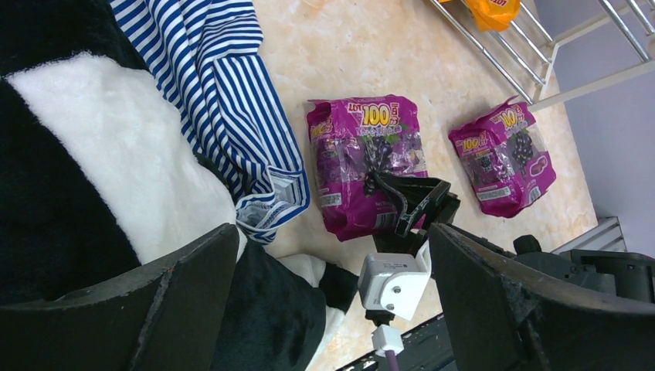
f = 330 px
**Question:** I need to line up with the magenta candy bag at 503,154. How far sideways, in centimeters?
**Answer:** 24.4 to the right

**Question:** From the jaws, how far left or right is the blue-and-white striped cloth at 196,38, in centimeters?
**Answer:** 14.3 to the left

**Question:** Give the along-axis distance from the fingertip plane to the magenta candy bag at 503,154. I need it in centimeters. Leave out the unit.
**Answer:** 25.9

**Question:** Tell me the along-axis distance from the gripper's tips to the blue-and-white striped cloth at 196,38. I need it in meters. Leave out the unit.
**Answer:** 0.259

